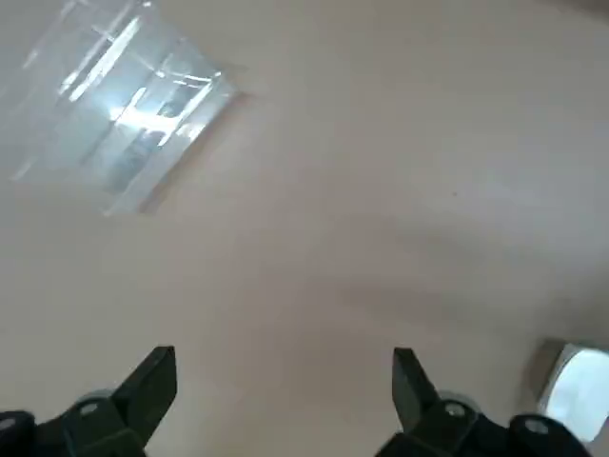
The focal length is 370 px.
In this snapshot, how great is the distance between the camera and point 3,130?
0.519 metres

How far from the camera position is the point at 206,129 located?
52.5 cm

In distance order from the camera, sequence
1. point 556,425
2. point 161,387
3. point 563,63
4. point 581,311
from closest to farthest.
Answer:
1. point 556,425
2. point 161,387
3. point 563,63
4. point 581,311

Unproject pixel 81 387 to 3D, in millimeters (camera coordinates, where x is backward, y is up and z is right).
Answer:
(-588, -247, -362)

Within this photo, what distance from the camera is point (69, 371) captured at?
586 mm

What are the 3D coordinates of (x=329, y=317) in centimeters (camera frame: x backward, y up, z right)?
(-55.4, -12.5, 3.5)

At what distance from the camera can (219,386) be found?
57.7cm

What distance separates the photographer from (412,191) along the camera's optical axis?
0.524 meters

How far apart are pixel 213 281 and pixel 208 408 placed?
20.9 centimetres

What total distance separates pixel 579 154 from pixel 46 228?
2.566 ft

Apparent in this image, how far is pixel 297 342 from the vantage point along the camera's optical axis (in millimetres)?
561

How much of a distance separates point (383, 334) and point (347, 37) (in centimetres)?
42.6

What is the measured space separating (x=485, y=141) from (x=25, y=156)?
2.164 ft

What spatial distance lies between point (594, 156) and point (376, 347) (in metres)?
0.407

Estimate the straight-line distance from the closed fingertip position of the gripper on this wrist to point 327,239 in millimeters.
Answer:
387

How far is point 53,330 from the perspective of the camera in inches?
22.76

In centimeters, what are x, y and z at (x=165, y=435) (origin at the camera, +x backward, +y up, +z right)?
(-59.2, -32.6, -22.8)

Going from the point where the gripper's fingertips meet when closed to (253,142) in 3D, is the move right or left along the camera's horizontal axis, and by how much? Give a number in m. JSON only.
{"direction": "left", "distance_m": 0.067}

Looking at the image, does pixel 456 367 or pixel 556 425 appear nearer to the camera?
pixel 556 425

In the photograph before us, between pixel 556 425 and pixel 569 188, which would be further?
pixel 569 188

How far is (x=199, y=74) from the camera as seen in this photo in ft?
1.670

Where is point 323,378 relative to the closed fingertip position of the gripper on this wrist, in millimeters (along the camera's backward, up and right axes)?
(-411, -172, 34)

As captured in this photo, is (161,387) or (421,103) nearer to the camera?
(161,387)

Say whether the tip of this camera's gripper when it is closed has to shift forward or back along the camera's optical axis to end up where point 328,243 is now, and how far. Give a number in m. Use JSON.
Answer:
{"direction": "forward", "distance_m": 0.383}

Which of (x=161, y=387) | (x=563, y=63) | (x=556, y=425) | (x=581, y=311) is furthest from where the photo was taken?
(x=581, y=311)

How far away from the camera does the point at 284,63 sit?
0.509 metres

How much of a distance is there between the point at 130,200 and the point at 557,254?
625 mm
